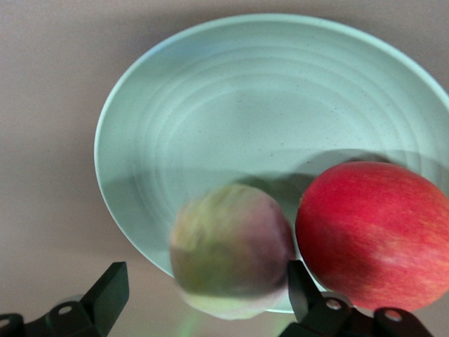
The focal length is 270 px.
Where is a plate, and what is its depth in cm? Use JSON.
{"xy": [261, 101], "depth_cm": 15.3}
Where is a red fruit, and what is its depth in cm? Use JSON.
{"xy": [373, 219], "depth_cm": 11.5}
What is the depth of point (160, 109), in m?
0.166
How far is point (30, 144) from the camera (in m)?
0.221
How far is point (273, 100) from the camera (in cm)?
15.1
